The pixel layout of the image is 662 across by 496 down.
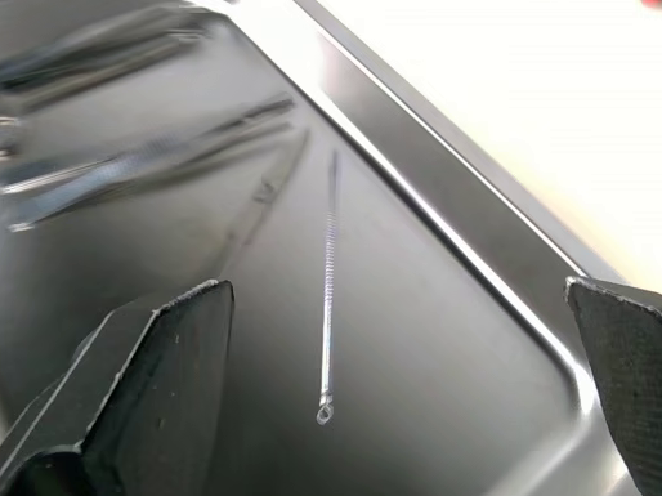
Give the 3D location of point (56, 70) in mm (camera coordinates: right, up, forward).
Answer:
(-128, 83, 238)

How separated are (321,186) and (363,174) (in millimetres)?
21

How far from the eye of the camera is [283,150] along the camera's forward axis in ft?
0.77

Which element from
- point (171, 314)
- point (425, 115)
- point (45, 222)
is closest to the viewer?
point (171, 314)

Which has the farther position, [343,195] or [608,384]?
[343,195]

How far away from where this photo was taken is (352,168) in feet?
0.75

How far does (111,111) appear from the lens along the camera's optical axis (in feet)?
0.78

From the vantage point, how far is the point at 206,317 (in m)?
0.09

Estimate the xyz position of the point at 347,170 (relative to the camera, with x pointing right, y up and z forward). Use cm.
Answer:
(0.7, 3.5, 22.8)

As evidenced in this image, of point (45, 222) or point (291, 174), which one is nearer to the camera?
point (45, 222)

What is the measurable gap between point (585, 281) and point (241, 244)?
0.444 ft

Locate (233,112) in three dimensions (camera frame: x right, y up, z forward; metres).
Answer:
(-0.046, 0.065, 0.244)

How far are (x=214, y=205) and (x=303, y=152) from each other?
4.9 cm

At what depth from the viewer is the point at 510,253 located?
7.55 inches

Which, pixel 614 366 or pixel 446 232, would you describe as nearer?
pixel 614 366

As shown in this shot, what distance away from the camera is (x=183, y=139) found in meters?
0.23

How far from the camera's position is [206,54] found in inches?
10.39

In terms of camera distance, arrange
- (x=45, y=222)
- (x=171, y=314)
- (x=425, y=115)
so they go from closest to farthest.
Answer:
(x=171, y=314) → (x=45, y=222) → (x=425, y=115)

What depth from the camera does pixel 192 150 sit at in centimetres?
22.9

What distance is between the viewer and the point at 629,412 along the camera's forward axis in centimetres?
7.7

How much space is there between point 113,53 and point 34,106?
45 mm

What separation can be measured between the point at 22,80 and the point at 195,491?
22.8 centimetres

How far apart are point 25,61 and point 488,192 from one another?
0.21 metres
